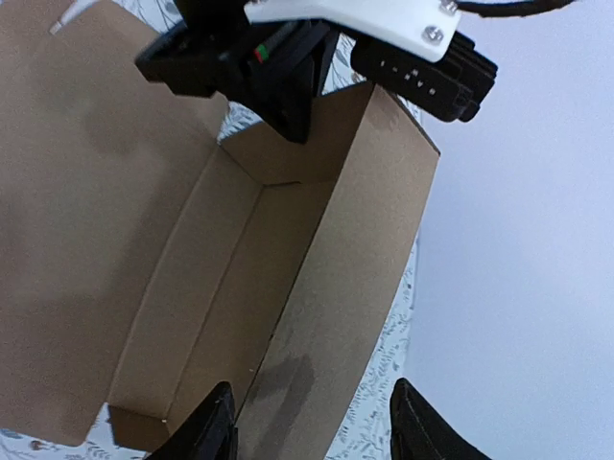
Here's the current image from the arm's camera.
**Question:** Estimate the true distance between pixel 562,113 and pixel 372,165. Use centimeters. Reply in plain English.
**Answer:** The 3D distance between pixel 562,113 and pixel 372,165 comes to 40.7 centimeters.

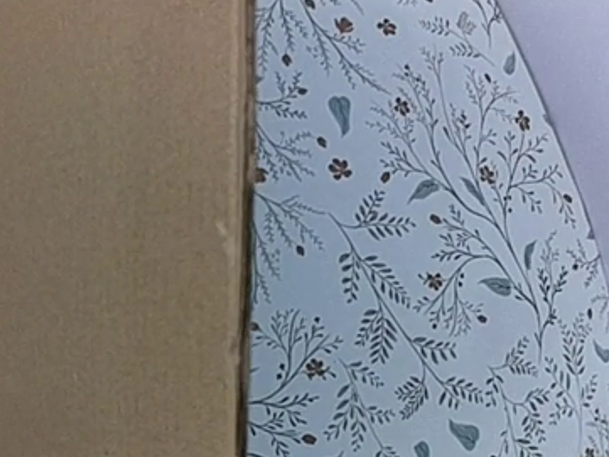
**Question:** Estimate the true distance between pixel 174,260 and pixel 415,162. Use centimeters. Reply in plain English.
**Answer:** The 3D distance between pixel 174,260 and pixel 415,162 comes to 33.2 centimeters.

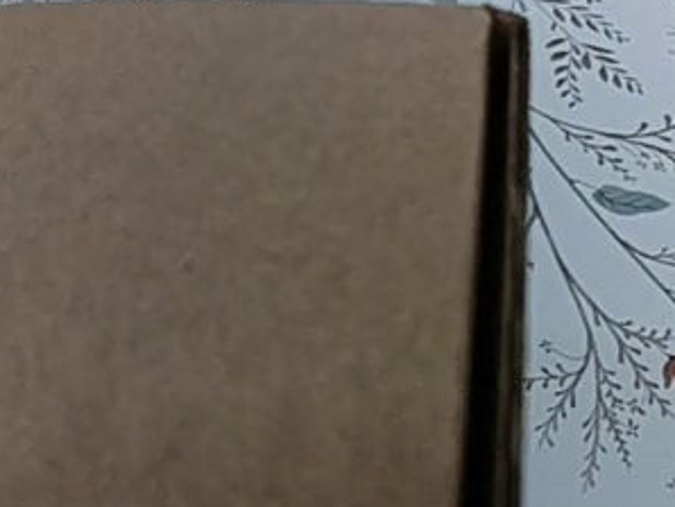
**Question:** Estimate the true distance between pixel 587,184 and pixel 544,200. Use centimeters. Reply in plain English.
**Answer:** The 3D distance between pixel 587,184 and pixel 544,200 comes to 2.0 centimeters.

